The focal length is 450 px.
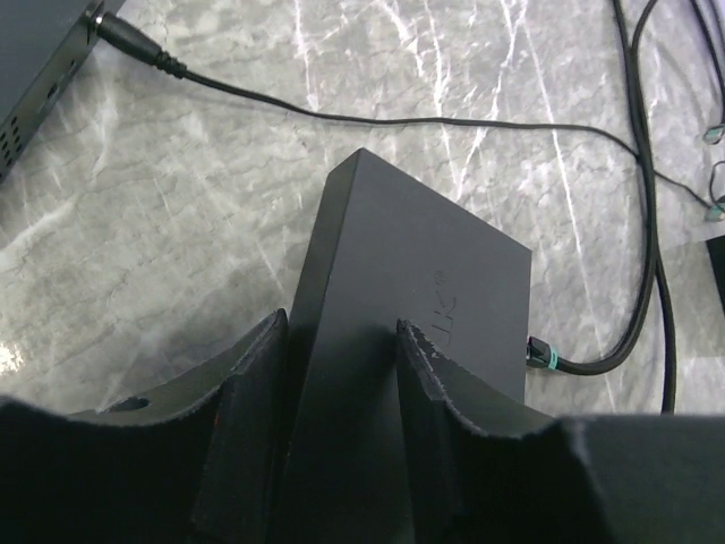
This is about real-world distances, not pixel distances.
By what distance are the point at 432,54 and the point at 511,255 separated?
0.12m

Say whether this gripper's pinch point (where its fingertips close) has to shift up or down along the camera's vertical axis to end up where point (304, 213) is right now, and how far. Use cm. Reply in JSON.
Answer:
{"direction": "up", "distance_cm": 4.1}

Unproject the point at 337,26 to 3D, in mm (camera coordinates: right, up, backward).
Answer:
(-11, 114, -203)

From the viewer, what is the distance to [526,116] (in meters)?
0.28

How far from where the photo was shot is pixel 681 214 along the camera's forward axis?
38.3cm

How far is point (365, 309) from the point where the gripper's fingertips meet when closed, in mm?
9

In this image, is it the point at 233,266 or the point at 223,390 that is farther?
the point at 233,266

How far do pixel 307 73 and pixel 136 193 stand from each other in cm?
9.1

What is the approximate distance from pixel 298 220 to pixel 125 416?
11.3cm

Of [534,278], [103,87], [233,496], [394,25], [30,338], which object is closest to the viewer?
[233,496]

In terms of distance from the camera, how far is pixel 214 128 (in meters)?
0.16

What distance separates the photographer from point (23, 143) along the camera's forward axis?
0.401 feet

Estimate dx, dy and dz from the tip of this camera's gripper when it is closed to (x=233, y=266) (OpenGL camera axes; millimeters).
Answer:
(-38, 20, -3)

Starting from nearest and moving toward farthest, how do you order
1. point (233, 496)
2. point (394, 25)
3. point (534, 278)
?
point (233, 496)
point (394, 25)
point (534, 278)

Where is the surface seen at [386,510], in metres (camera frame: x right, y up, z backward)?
(0.008, -0.075, -0.140)

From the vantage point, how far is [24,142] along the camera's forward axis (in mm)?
122

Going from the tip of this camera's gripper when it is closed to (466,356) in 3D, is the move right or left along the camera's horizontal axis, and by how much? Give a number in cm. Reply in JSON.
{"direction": "right", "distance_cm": 4.7}

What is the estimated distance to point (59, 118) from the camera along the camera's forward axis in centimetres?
13.2

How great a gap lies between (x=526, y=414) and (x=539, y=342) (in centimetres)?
15.4

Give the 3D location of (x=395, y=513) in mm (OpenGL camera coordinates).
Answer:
(11, -77, -142)

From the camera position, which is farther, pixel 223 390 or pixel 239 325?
pixel 239 325

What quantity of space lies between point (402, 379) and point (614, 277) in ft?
0.81

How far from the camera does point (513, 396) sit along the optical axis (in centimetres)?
18.0

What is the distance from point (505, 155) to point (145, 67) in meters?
0.19

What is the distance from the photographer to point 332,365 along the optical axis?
13.8 centimetres

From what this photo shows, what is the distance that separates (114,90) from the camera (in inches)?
5.62

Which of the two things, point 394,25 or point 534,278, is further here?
point 534,278
